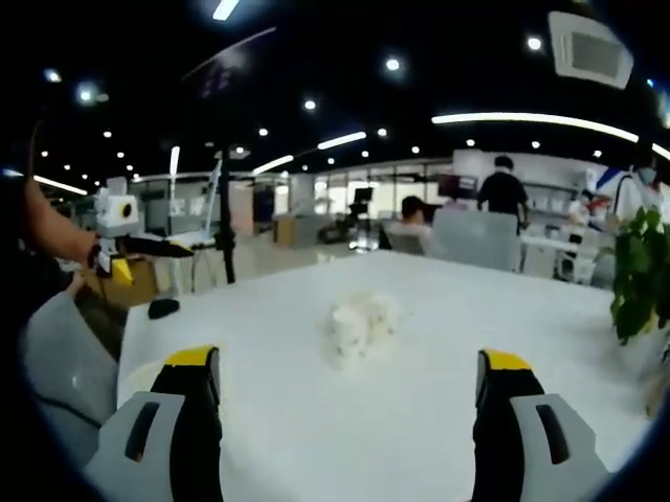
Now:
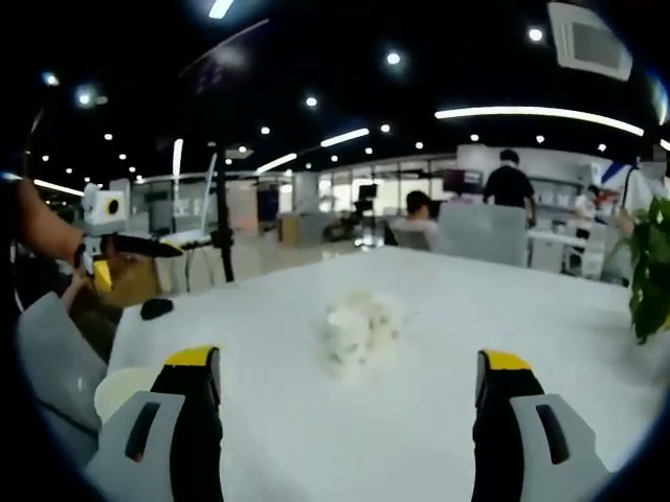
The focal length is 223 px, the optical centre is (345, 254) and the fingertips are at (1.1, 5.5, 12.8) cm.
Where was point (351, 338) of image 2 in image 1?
[352, 334]
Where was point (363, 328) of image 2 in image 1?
[363, 326]
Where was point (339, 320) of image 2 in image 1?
[341, 317]
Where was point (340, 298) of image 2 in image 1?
[341, 298]
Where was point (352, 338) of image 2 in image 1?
[353, 334]
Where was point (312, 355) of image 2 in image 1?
[311, 353]
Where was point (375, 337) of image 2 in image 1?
[373, 334]
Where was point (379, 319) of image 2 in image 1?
[377, 318]
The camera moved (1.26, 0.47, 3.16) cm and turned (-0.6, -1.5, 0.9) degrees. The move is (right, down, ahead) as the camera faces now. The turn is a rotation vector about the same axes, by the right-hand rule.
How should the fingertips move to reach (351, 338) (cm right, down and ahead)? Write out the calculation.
In image 1: (352, 334)
Lens distortion: small
With the camera's turn undone = (352, 334) rotated by (0.6, 1.5, -0.9) degrees = (359, 331)
Disparity in x = 359 - 351 = 8 px, too small to triangulate
Estimated depth: about 25.2 cm
Right of the camera: about 0.7 cm
Down from the camera: about 10.0 cm
From the fingertips = (right, down, depth) - fingertips = (0.7, 10.0, 25.2) - (1.1, 5.5, 12.8) = (-0.4, 4.5, 12.4) cm
Would closing now pinch that exact spot? no
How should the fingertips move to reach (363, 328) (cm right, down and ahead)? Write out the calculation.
In image 1: (363, 326)
Lens distortion: small
With the camera's turn undone = (363, 326) rotated by (0.6, 1.5, -0.9) degrees = (370, 323)
Disparity in x = 370 - 363 = 7 px, too small to triangulate
Estimated depth: about 26.3 cm
Right of the camera: about 2.2 cm
Down from the camera: about 9.2 cm
From the fingertips = (right, down, depth) - fingertips = (2.2, 9.2, 26.3) - (1.1, 5.5, 12.8) = (1.1, 3.7, 13.5) cm
Would closing now pinch that exact spot? no
